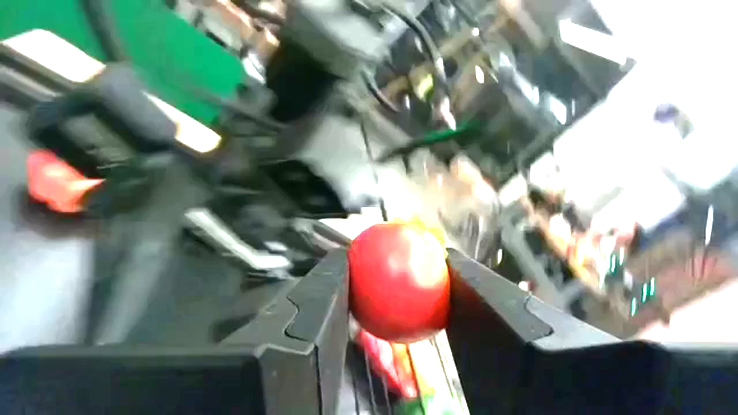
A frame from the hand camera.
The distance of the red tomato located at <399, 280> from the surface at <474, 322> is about 2.0 cm.
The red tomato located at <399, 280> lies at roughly 9.1 cm from the camera.
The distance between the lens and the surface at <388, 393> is 51.0 cm.
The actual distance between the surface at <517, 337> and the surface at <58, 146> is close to 20.3 cm.
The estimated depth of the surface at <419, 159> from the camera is 478.3 cm.
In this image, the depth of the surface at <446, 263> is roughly 9.6 cm.
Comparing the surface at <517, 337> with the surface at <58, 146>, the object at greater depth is the surface at <58, 146>.
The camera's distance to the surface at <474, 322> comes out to 7.9 cm.
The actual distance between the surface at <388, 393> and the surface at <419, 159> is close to 439.8 cm.
